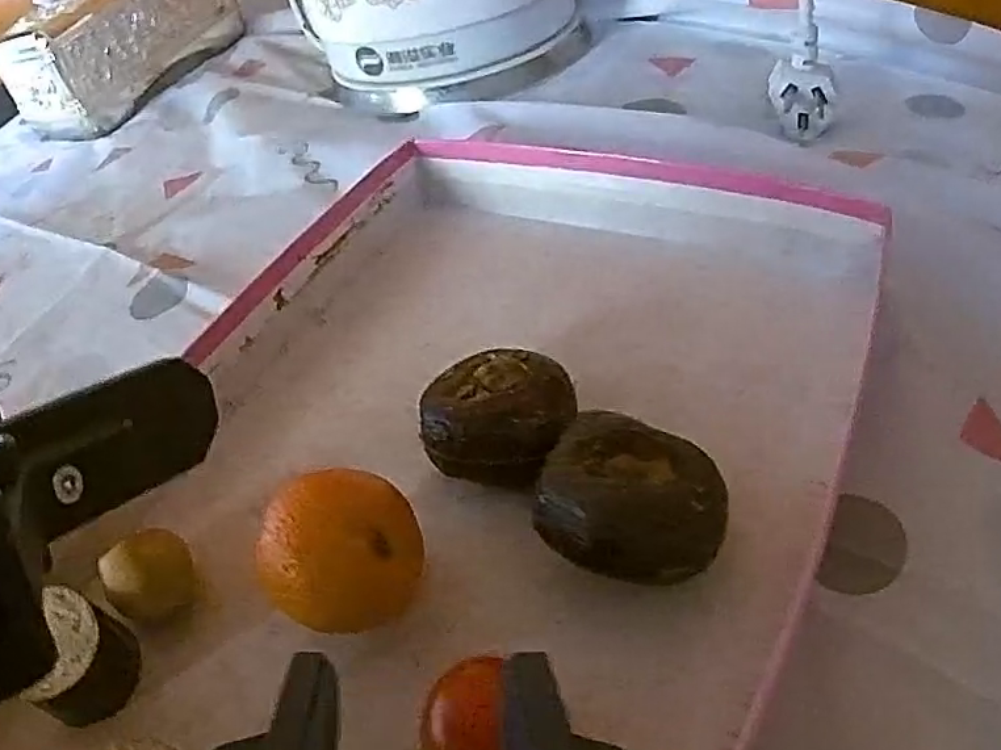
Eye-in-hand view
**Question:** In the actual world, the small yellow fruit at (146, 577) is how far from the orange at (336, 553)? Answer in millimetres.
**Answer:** Roughly 57 mm.

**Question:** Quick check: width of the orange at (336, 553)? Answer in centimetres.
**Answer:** Around 3.8 cm across.

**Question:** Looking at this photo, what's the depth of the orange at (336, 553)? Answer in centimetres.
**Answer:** That's 17.4 cm.

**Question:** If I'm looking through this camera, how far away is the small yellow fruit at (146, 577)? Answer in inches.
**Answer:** Roughly 7.8 in.

